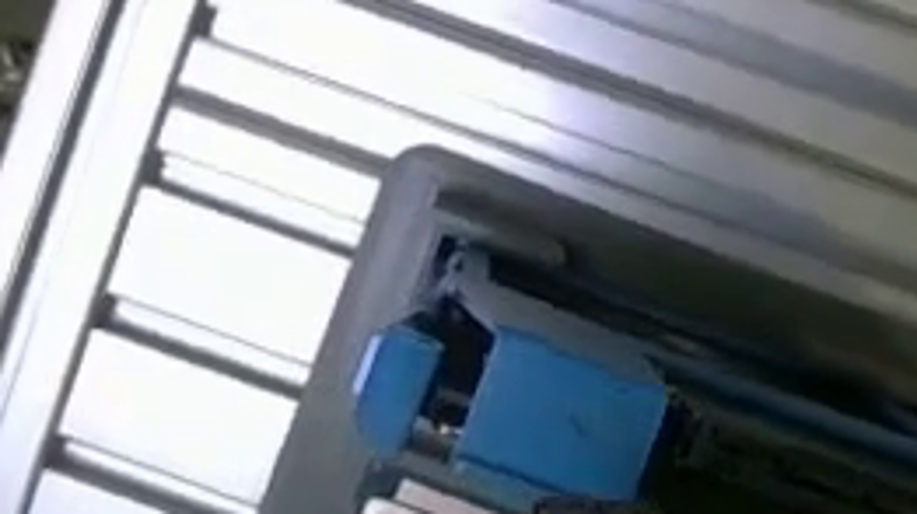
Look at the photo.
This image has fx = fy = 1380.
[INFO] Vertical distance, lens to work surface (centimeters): 35.1
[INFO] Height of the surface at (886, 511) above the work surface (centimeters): 15.2
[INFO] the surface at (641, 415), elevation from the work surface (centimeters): 16.0
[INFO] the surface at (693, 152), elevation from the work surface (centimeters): 0.0
